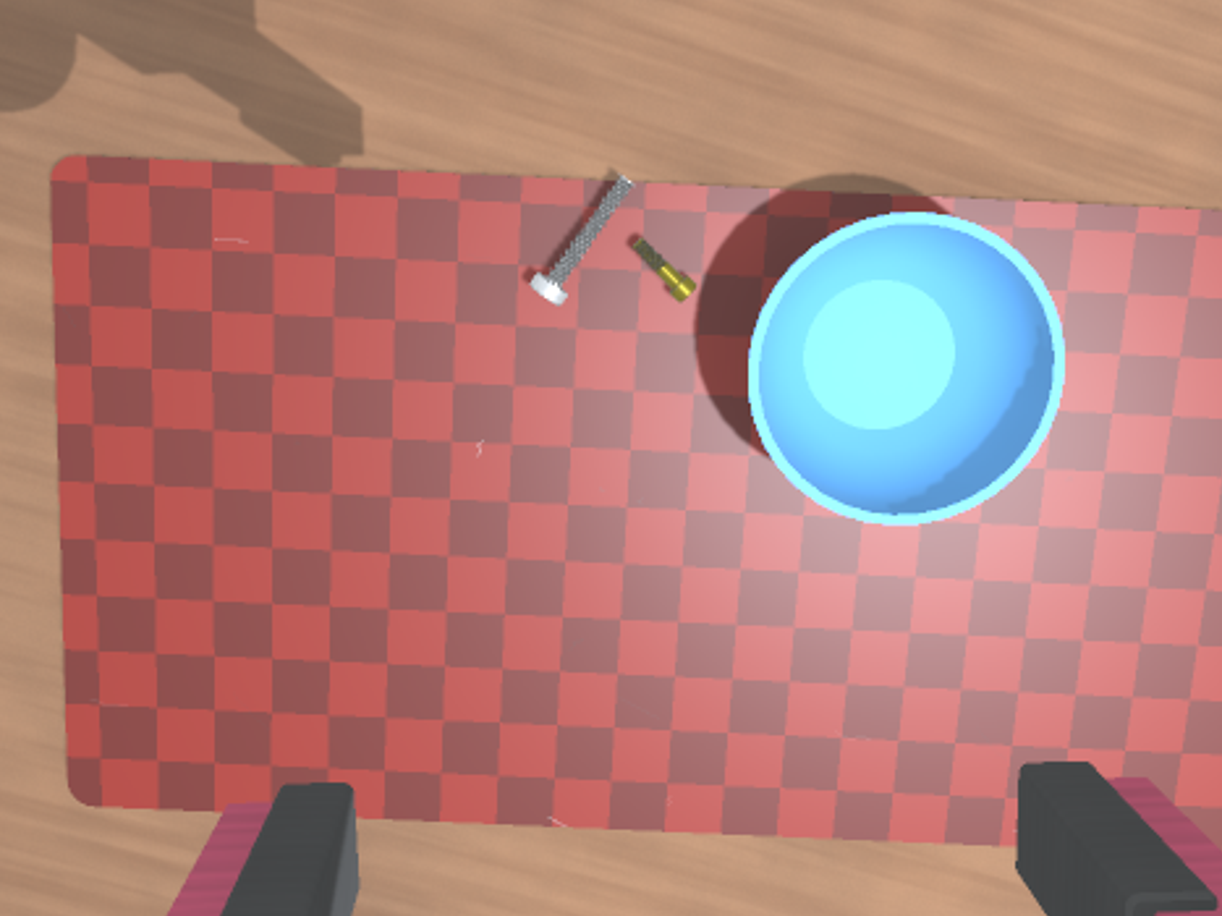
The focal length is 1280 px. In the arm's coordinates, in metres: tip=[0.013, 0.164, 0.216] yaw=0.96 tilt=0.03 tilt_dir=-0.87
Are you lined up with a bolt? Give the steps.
Bolt: pixel (665, 270)
Going straight down, the gripper lands at: (608, 388)
Gap right in the image ~ 0.018 m
Gap up in the image ~ 0.036 m
Image right, in the arm's axes = (cos(yaw), sin(yaw)) = (cos(0.96), sin(0.96)) = (0.574, 0.819)
Image up, in the arm's axes = (-sin(yaw), cos(yaw)) = (-0.819, 0.574)
Move = gap right * image right + gap up * image up = 0.018 * (0.574, 0.819) + 0.036 * (-0.819, 0.574) = (-0.019, 0.035) m
Goal = tip + move = (0.013, 0.164) + (-0.019, 0.035) = (-0.006, 0.199) m
Length of the move = sqrt((-0.019)**2 + 0.035**2) = 0.040 m
Lined up (within 0.02 m)? 0.040 >= 0.02, so no
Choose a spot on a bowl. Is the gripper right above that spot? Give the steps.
Bowl: pixel (906, 367)
Going straight down, the gripper lands at: (608, 388)
Gap right in the image ~ 0.091 m
Gap up in the image ~ 0.005 m
Image right, in the arm's axes = (cos(yaw), sin(yaw)) = (cos(0.96), sin(0.96)) = (0.574, 0.819)
Image up, in the arm's axes = (-sin(yaw), cos(yaw)) = (-0.819, 0.574)
Move = gap right * image right + gap up * image up = 0.091 * (0.574, 0.819) + 0.005 * (-0.819, 0.574) = (0.048, 0.077) m
Goal = tip + move = (0.013, 0.164) + (0.048, 0.077) = (0.061, 0.241) m
Length of the move = sqrt(0.048**2 + 0.077**2) = 0.091 m
Lined up (within 0.02 m)? 0.091 >= 0.02, so no
